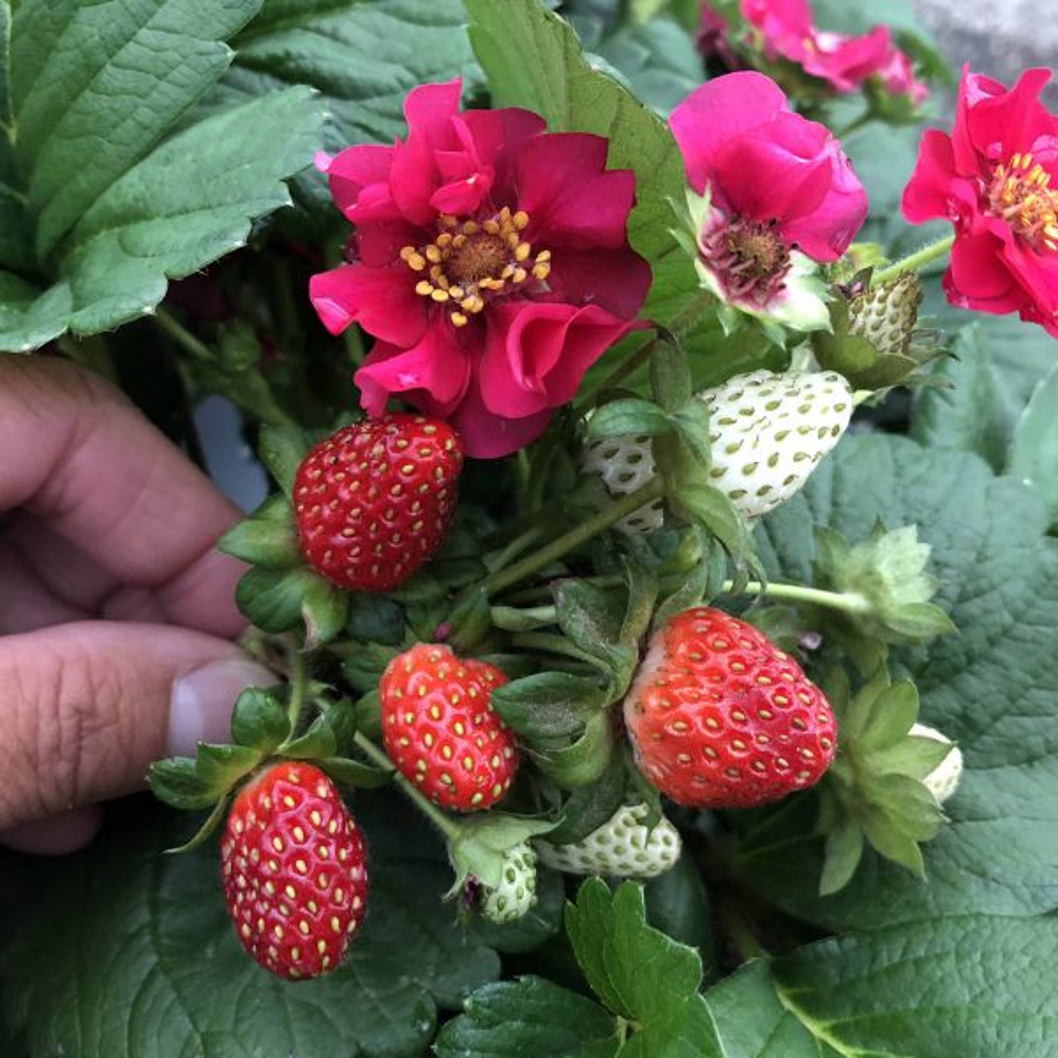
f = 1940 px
From where the picture was taken, the strawberry calyx at x=879, y=778 is about 22.2 cm away.
The distance from the camera to the unripe white strawberry at x=743, y=441 is 20.2 cm.
The camera's distance to the surface at x=431, y=25 is greater than its distance to the pink flower at x=480, y=265 by 4.6 cm.
The ripe red strawberry at x=725, y=715 sits 20.3 cm from the camera.
The ripe red strawberry at x=725, y=715 and the strawberry calyx at x=879, y=778 sit about 2.9 cm from each other.
The unripe white strawberry at x=743, y=441 and the surface at x=431, y=25 are 8.3 cm apart.
The photo places the surface at x=342, y=536 at a depth of 20.9 cm.
